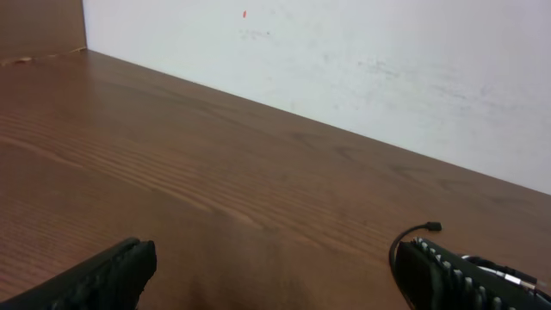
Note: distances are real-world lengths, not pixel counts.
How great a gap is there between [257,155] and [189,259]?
0.693ft

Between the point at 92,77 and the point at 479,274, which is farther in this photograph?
the point at 92,77

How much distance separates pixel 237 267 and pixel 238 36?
1.487 ft

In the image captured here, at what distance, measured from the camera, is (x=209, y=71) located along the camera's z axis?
0.607 m

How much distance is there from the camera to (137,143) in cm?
39.4

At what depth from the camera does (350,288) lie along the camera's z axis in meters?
0.282

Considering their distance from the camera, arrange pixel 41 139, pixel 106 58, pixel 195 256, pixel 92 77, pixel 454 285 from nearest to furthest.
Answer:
pixel 454 285 → pixel 195 256 → pixel 41 139 → pixel 92 77 → pixel 106 58

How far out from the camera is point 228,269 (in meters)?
0.267

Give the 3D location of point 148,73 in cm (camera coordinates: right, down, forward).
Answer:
(-28.0, -17.8, 60.5)

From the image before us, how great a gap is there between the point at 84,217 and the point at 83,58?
0.467m

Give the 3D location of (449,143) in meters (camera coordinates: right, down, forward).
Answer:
(0.367, -0.026, 0.592)

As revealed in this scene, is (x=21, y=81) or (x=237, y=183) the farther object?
(x=21, y=81)

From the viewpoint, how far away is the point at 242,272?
26.8 cm

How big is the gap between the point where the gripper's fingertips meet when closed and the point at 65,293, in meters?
0.057

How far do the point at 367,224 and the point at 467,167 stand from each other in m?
0.389

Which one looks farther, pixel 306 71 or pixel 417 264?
pixel 306 71

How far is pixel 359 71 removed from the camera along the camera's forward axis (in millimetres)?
553

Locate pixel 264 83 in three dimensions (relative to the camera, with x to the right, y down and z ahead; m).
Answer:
(-0.027, -0.154, 0.597)

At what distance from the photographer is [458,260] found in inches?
2.89

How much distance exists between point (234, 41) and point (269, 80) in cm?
10.3

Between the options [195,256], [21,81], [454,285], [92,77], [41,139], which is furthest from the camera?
[92,77]

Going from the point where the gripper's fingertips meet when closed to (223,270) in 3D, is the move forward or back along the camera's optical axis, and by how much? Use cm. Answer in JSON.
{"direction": "forward", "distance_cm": 17.0}

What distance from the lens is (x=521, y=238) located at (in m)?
0.433

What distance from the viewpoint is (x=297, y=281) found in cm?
27.5

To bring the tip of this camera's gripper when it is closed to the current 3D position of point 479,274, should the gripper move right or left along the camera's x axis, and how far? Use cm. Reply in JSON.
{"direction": "right", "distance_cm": 5.0}

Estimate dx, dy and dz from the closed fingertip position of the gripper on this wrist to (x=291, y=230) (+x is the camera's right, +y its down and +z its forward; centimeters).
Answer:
(1.7, 5.4, 23.4)

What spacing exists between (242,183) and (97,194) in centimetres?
16.6
